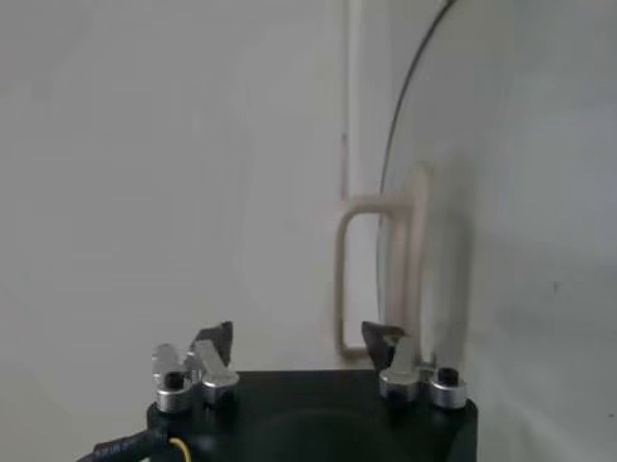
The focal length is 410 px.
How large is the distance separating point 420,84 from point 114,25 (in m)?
0.390

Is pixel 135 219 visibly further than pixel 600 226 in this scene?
Yes

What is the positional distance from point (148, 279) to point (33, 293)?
0.146 m

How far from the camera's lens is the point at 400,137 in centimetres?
30.8

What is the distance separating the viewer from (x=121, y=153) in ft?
1.588

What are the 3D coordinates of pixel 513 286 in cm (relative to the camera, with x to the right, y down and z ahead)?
(8.6, 2.4, 18.1)

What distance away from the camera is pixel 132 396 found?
0.511 meters

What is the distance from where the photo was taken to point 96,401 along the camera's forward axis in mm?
506

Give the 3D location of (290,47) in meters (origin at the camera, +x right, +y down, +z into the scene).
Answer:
(-0.022, -0.220, 0.495)

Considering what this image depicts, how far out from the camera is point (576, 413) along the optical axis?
0.483 feet

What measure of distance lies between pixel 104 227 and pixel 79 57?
0.672ft

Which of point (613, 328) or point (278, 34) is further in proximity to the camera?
point (278, 34)

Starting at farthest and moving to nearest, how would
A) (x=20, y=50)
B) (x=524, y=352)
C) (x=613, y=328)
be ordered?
1. (x=20, y=50)
2. (x=524, y=352)
3. (x=613, y=328)

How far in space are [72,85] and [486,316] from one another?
50.2 centimetres

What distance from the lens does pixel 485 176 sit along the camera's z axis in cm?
20.1

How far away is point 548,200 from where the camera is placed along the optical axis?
0.160 meters

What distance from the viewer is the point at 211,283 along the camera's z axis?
51.0 centimetres
